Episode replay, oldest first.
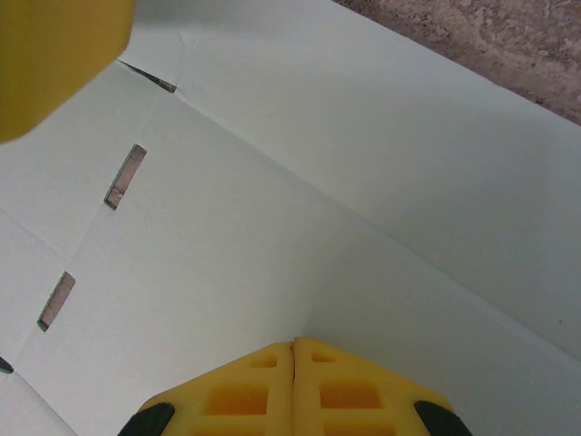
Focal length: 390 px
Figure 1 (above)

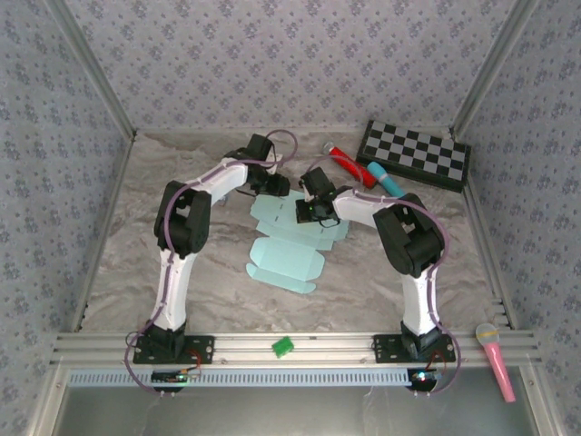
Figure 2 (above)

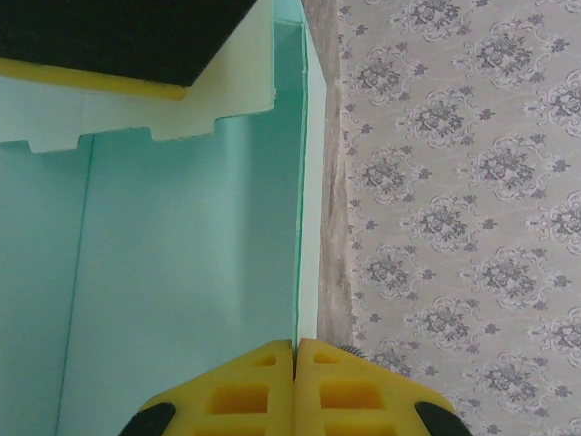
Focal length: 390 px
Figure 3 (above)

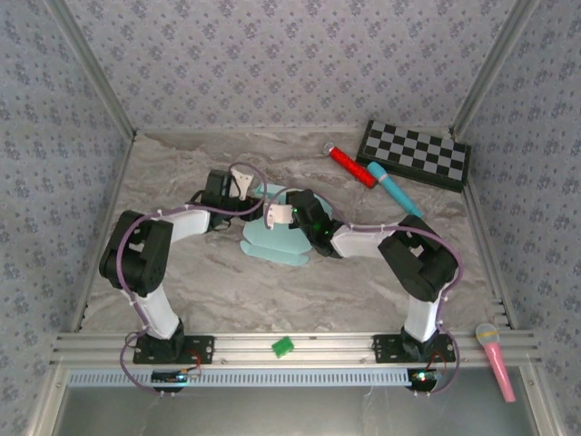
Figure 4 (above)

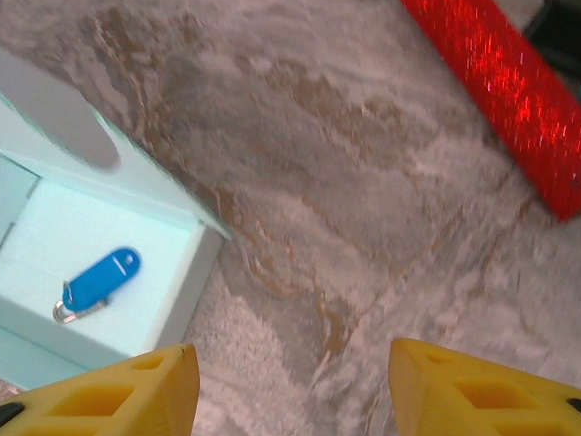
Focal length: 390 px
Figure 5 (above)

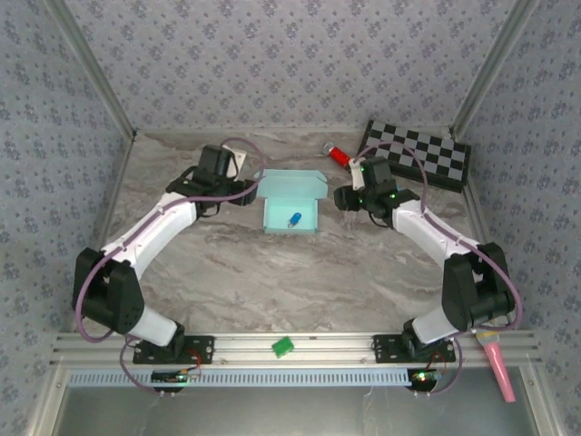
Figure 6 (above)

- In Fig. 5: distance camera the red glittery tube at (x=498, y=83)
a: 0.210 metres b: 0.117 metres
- a
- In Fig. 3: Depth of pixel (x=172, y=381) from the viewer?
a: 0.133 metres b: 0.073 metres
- a
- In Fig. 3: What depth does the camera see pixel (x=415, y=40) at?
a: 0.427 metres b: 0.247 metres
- a
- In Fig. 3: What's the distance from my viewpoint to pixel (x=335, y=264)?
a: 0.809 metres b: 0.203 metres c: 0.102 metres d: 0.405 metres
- d
